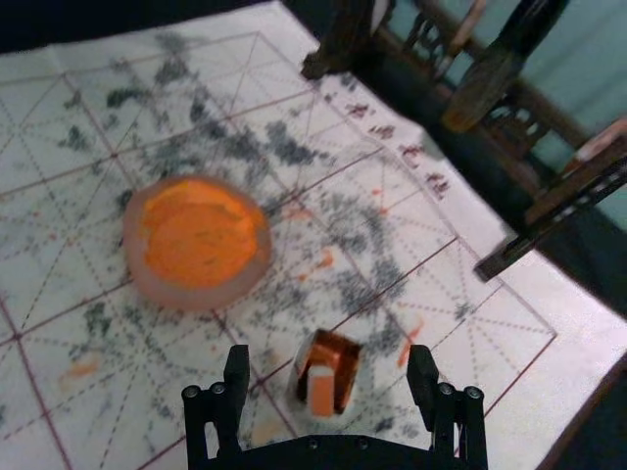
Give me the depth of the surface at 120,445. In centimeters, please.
19.6 cm

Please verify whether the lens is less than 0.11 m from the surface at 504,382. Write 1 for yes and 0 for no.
0

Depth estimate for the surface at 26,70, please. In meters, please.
0.313 m

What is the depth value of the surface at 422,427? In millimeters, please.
233 mm

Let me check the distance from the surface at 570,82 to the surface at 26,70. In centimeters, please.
47.2 cm

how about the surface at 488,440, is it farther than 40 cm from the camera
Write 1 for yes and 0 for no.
0

